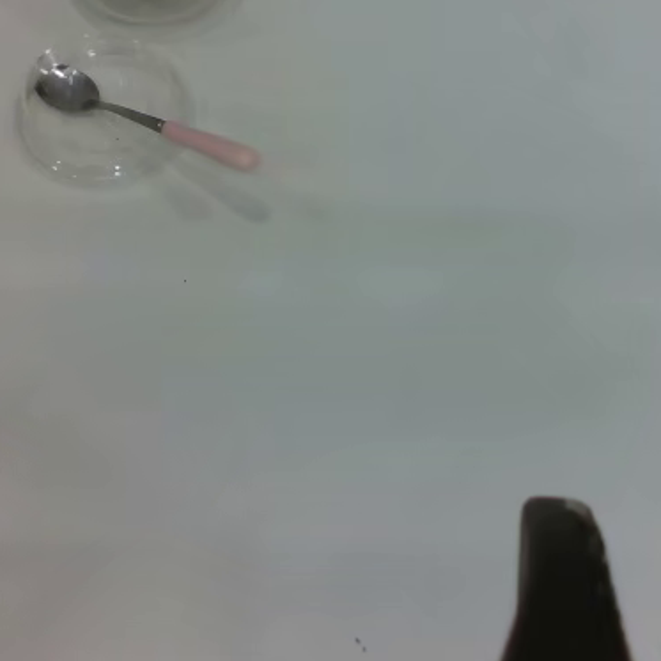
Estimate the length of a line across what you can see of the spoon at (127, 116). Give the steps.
Actual size ≈ 12.1 cm
Endpoints: (40, 77), (247, 170)
Size in the image = √((247 - 40)² + (170 - 77)²) = 227 px
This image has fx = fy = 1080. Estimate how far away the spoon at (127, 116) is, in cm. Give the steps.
Distance from the camera = focal length × actual size / size in the image = 1080 × 12.1 / 227 = 57.6 cm
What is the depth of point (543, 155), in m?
0.565
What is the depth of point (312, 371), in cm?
50.0
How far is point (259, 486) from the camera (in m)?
0.473
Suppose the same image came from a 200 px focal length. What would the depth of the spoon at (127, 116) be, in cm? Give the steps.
Distance from the camera = focal length × actual size / size in the image = 200 × 12.1 / 227 = 10.7 cm
